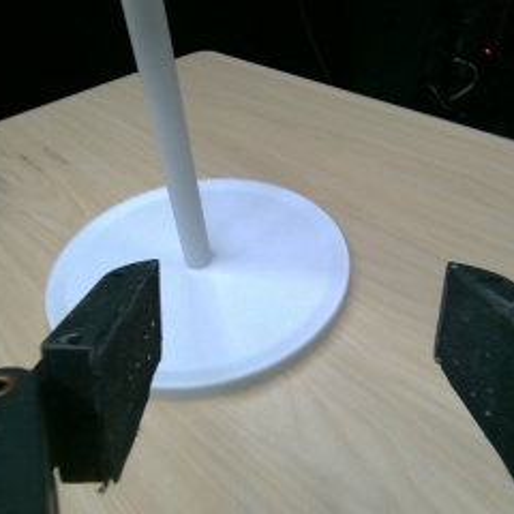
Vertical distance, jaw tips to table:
14.5 cm
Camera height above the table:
22.4 cm
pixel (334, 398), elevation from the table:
0.0 cm
